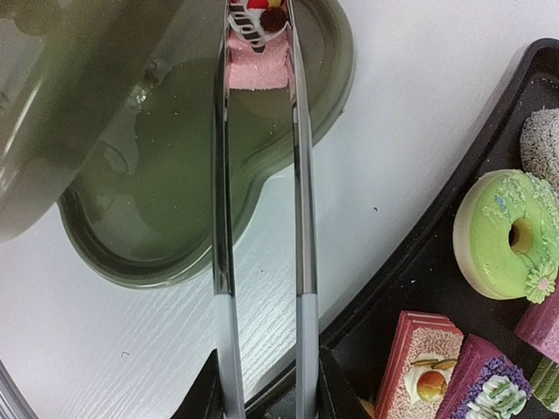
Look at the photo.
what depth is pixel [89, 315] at 20.0 centimeters
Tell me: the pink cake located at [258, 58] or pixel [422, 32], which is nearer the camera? the pink cake located at [258, 58]
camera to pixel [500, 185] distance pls 11.4 centimeters
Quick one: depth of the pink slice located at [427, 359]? 11.2 centimeters
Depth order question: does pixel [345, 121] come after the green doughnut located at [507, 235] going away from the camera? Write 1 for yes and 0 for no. 1
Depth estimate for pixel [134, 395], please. 18.8 centimeters
